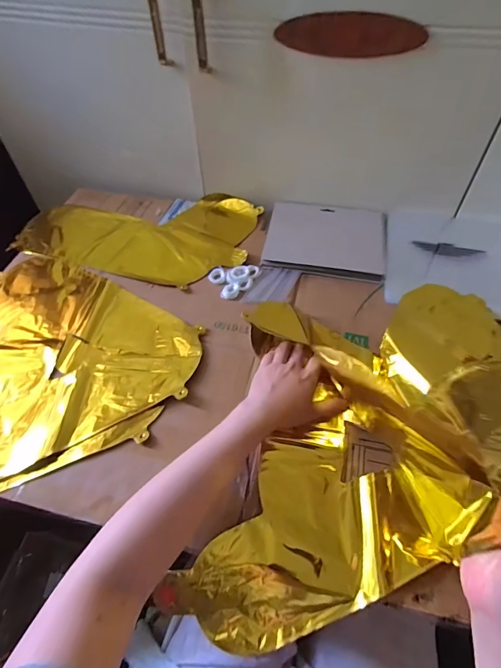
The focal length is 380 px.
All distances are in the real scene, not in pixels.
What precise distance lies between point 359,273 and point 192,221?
0.329 meters

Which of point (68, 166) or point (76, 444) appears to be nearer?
point (76, 444)

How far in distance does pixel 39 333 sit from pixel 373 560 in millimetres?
516

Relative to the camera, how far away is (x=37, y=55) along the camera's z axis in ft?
2.824

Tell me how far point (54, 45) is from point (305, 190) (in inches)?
27.33

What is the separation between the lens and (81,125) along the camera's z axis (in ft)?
3.305

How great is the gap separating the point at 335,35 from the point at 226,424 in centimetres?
52.6

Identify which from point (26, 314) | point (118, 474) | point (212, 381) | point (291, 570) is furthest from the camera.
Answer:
point (26, 314)

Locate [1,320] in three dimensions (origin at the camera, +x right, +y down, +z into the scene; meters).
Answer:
(-0.371, -0.020, 0.572)

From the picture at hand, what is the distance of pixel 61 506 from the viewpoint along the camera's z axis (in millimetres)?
418

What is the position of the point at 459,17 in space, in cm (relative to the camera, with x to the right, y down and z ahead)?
(30.6, -46.4, 56.3)

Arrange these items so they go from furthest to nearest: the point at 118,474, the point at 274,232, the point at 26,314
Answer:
1. the point at 274,232
2. the point at 26,314
3. the point at 118,474

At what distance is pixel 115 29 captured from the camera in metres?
0.947

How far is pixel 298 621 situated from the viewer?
1.204ft

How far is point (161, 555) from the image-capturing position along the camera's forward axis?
0.341 meters

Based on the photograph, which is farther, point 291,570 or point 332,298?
point 332,298

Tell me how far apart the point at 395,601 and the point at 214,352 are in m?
0.337

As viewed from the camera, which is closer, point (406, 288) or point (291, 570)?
point (291, 570)

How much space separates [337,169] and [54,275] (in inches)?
20.43

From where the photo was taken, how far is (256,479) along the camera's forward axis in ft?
1.424

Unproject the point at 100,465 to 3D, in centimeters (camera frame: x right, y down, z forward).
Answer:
(-17.4, 15.3, 44.5)

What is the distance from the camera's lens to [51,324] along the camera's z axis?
56.4cm

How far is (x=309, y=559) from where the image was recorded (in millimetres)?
388
